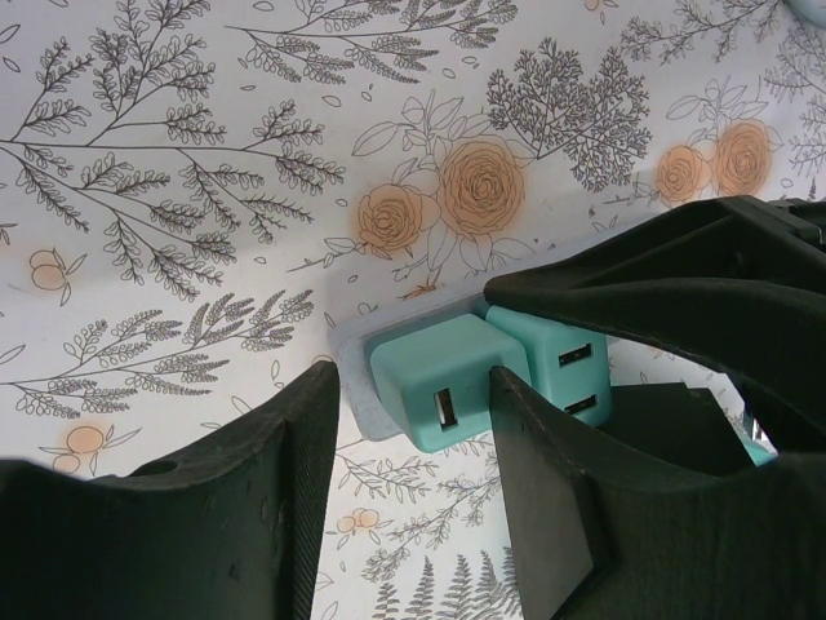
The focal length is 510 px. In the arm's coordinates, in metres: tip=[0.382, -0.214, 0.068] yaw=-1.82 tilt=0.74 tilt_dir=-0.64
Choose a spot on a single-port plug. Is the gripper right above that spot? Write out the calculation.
Single-port plug: pixel (426, 368)
Going straight down, the gripper lands at: (412, 374)
Gap right in the picture ~ 0.003 m
Gap up in the picture ~ 0.003 m
Picture right, in the arm's axes = (cos(yaw), sin(yaw)) = (cos(-1.82), sin(-1.82)) = (-0.247, -0.969)
Picture up, in the arm's axes = (-sin(yaw), cos(yaw)) = (0.969, -0.247)
Move = gap right * picture right + gap up * picture up = 0.003 * (-0.247, -0.969) + 0.003 * (0.969, -0.247) = (0.002, -0.004) m
Target = tip + move = (0.382, -0.214) + (0.002, -0.004) = (0.384, -0.218) m
Length of the move = sqrt(0.002**2 + (-0.004)**2) = 0.004 m
Lined up (within 0.02 m)? 0.004 < 0.02, so yes
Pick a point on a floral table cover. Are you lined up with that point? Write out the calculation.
Floral table cover: pixel (195, 194)
Going straight down, the gripper lands at: (412, 374)
Gap right in the picture ~ -0.060 m
Gap up in the picture ~ 0.054 m
Picture right, in the arm's axes = (cos(yaw), sin(yaw)) = (cos(-1.82), sin(-1.82)) = (-0.247, -0.969)
Picture up, in the arm's axes = (-sin(yaw), cos(yaw)) = (0.969, -0.247)
Move = gap right * picture right + gap up * picture up = -0.060 * (-0.247, -0.969) + 0.054 * (0.969, -0.247) = (0.067, 0.045) m
Target = tip + move = (0.382, -0.214) + (0.067, 0.045) = (0.449, -0.169) m
Length of the move = sqrt(0.067**2 + 0.045**2) = 0.081 m
Lined up (within 0.02 m)? 0.081 >= 0.02, so no
